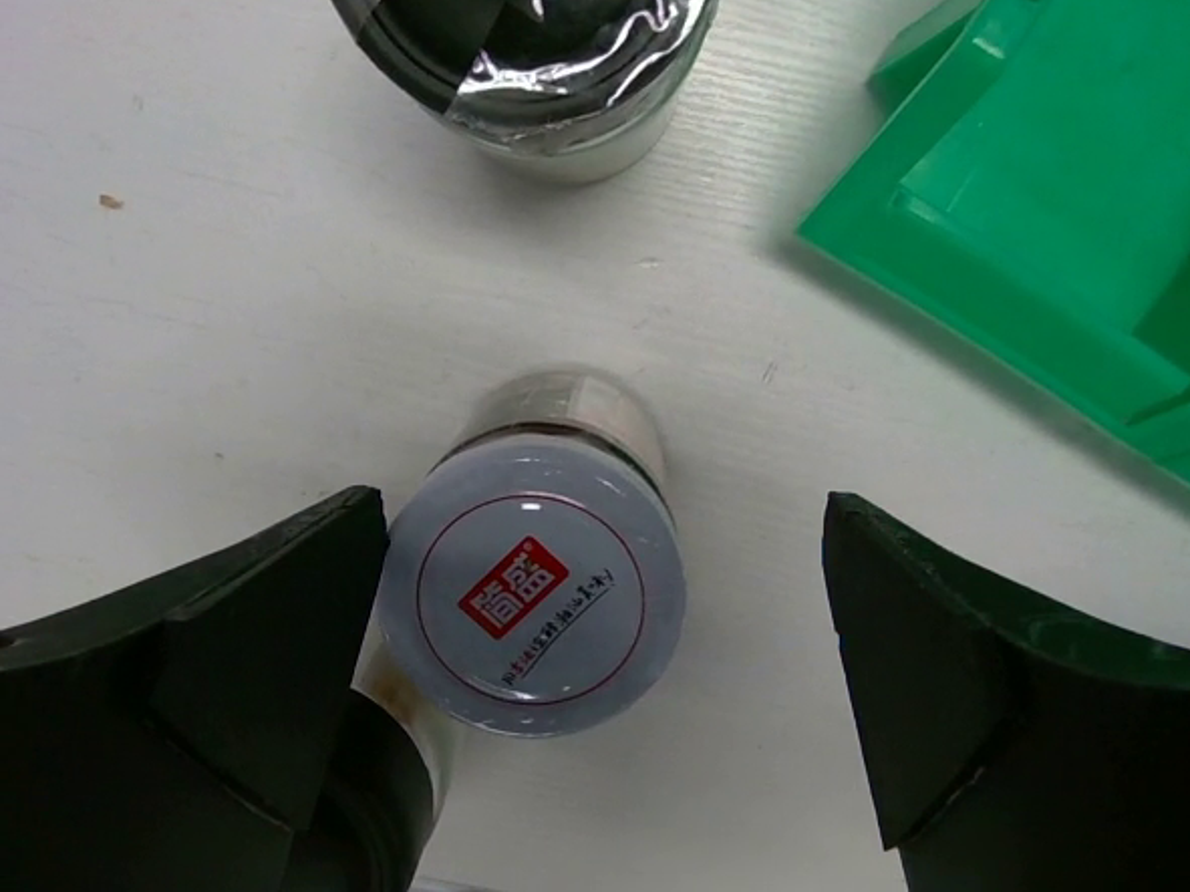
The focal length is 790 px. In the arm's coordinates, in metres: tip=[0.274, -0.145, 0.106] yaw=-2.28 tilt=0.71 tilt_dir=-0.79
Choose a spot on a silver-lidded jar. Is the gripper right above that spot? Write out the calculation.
Silver-lidded jar: at (536, 609)
Where the gripper would land: (600, 505)
Offset right in the image ~ -0.013 m
Offset up in the image ~ -0.020 m
Image right, in the arm's axes = (cos(yaw), sin(yaw)) = (cos(-2.28), sin(-2.28)) = (-0.651, -0.759)
Image up, in the arm's axes = (-sin(yaw), cos(yaw)) = (0.759, -0.651)
Move = offset right * image right + offset up * image up = -0.013 * (-0.651, -0.759) + (-0.020) * (0.759, -0.651) = (-0.007, 0.023) m
New position = tip + move = (0.274, -0.145) + (-0.007, 0.023) = (0.267, -0.122) m
Length of the move = sqrt((-0.007)**2 + 0.023**2) = 0.024 m
Lined up (within 0.02 m)? 0.024 >= 0.02, so no
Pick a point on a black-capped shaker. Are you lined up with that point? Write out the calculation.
Black-capped shaker: at (522, 5)
Where the gripper would land: (600, 505)
Offset right in the image ~ -0.011 m
Offset up in the image ~ 0.082 m
Image right, in the arm's axes = (cos(yaw), sin(yaw)) = (cos(-2.28), sin(-2.28)) = (-0.651, -0.759)
Image up, in the arm's axes = (-sin(yaw), cos(yaw)) = (0.759, -0.651)
Move = offset right * image right + offset up * image up = -0.011 * (-0.651, -0.759) + 0.082 * (0.759, -0.651) = (0.069, -0.045) m
New position = tip + move = (0.274, -0.145) + (0.069, -0.045) = (0.343, -0.190) m
Length of the move = sqrt(0.069**2 + (-0.045)**2) = 0.082 m
Lined up (within 0.02 m)? 0.082 >= 0.02, so no
